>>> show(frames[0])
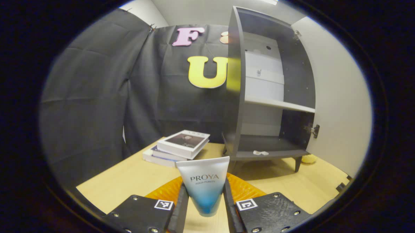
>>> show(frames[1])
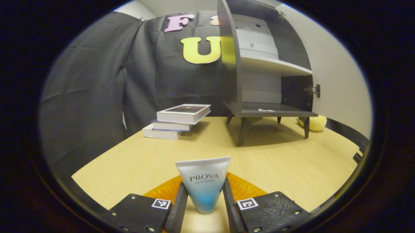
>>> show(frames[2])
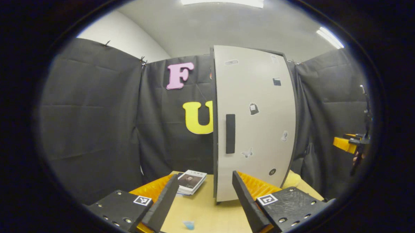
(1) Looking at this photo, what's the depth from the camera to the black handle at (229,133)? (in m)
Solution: about 0.421 m
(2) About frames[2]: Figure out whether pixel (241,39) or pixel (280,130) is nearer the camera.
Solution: pixel (280,130)
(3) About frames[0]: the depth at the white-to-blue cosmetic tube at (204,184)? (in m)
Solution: about 0.093 m
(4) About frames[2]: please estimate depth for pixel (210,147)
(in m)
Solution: about 0.937 m
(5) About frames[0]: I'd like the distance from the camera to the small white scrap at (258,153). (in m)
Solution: about 0.334 m
